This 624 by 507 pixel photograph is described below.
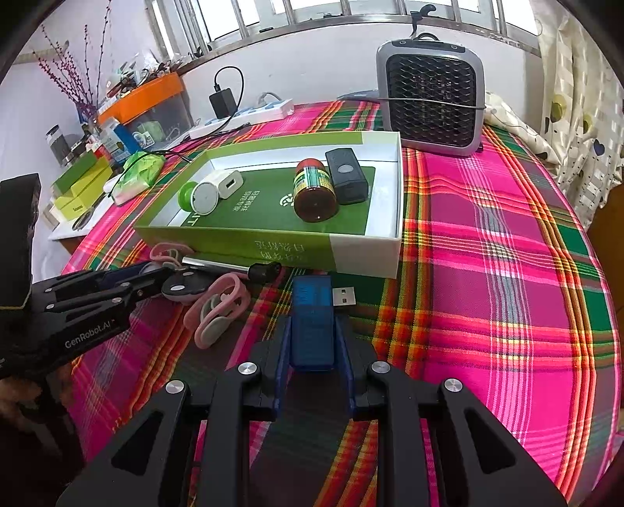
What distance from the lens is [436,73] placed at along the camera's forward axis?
151 millimetres

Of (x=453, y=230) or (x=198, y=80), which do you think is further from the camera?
(x=198, y=80)

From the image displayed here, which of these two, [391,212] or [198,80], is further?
[198,80]

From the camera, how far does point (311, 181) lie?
0.544ft

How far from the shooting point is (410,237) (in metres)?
0.16

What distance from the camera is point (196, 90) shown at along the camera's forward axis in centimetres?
54.5

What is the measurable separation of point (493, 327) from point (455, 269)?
45 mm

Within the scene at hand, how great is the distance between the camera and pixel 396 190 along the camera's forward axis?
0.624 ft

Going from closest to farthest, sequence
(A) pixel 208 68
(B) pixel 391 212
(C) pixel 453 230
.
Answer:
(C) pixel 453 230, (B) pixel 391 212, (A) pixel 208 68

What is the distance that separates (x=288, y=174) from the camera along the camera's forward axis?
9.45 inches

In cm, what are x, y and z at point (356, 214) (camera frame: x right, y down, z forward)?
(3.5, -3.6, 18.0)

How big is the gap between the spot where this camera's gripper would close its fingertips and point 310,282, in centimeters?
2.5

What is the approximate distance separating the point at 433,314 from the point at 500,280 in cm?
5.7

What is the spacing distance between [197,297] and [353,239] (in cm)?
10.1

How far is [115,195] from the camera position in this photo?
12.41 inches

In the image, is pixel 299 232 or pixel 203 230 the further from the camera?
pixel 203 230

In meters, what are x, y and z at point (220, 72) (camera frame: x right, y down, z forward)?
(-0.260, -0.549, 0.497)

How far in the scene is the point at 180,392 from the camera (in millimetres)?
61

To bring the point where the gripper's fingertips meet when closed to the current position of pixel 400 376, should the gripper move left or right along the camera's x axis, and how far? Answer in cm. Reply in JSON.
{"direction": "right", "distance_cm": 3.0}

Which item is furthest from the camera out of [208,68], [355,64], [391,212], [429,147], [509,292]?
[208,68]

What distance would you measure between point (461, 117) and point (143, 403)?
1.188ft

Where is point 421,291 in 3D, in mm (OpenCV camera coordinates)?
(65, 17, 130)

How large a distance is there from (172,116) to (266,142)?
1.824 ft

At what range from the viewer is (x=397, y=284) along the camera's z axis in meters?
0.14

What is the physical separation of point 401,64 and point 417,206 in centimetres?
14.9

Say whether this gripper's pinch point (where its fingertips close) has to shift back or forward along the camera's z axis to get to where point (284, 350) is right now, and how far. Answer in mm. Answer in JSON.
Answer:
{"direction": "back", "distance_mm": 38}

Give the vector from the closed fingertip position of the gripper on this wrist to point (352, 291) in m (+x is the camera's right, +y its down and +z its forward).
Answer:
(0.023, -0.020, 0.004)
